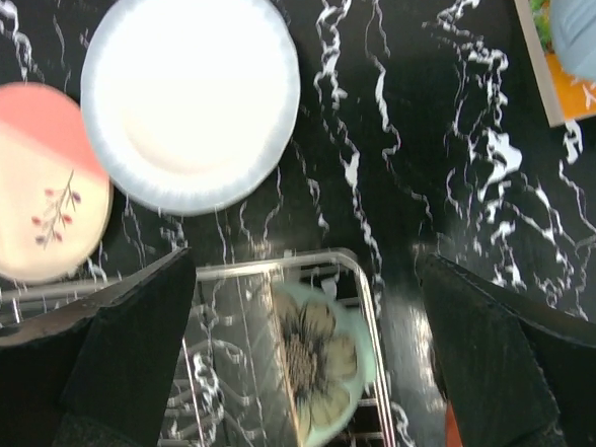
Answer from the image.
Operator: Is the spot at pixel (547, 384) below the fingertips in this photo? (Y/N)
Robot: Y.
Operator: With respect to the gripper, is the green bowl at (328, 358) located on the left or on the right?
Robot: Right.
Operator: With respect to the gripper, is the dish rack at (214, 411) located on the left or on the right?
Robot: Left.
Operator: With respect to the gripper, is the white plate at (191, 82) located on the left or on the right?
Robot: Left.
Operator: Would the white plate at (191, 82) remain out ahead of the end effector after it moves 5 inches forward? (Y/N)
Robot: Y.
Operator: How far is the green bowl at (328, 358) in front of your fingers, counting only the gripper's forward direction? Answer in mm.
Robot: 5 millimetres.
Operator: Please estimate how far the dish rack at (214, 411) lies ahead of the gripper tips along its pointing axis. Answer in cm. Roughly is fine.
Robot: 2 centimetres.
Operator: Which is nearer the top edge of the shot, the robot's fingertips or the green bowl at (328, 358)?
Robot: The robot's fingertips.
